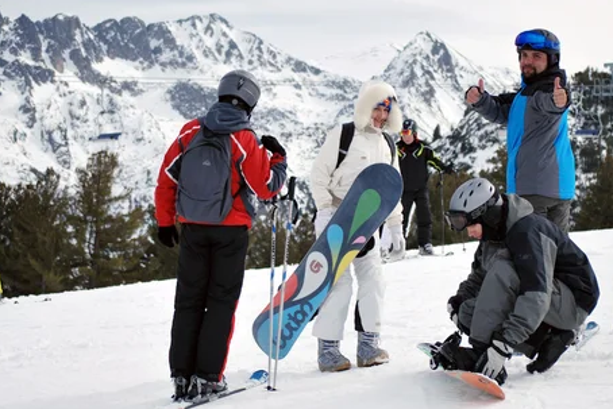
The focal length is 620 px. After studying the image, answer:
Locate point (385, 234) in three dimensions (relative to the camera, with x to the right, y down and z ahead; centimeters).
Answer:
(77, 29, 597)

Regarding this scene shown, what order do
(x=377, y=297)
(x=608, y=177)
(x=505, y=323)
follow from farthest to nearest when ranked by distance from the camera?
(x=608, y=177), (x=377, y=297), (x=505, y=323)

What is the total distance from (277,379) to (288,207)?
1193 millimetres

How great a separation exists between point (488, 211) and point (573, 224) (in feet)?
129

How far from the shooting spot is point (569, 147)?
4194mm

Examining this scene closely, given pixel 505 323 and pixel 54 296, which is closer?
pixel 505 323

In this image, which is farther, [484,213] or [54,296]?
[54,296]

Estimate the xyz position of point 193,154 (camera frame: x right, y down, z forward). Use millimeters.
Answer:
(-676, -301, 3775)

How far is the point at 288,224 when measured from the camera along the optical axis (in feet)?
13.6

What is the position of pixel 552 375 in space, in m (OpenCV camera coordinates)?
(1.44, 1.00, 3.56)

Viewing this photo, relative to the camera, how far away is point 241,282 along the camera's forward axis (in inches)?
156

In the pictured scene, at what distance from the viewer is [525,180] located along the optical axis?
4122mm

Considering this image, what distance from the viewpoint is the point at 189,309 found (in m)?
3.86

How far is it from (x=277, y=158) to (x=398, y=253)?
86.9 inches

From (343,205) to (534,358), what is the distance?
156cm

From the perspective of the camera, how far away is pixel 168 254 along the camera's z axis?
33225 mm

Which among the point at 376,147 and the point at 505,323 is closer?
the point at 505,323

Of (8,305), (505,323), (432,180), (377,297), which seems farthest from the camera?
(432,180)

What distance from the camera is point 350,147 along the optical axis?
4.49 meters

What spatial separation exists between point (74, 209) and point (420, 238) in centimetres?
2431

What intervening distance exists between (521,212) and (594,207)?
3068 cm

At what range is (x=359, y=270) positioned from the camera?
14.4 feet

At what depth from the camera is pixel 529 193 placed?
410 centimetres
